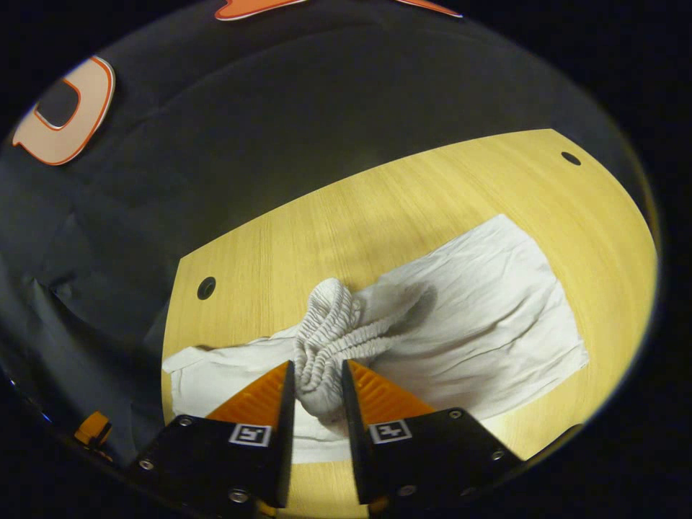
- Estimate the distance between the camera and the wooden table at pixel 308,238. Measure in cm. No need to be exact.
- 37 cm
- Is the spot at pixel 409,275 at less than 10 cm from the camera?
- No
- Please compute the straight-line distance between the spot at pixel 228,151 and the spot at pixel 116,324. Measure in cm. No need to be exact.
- 62 cm
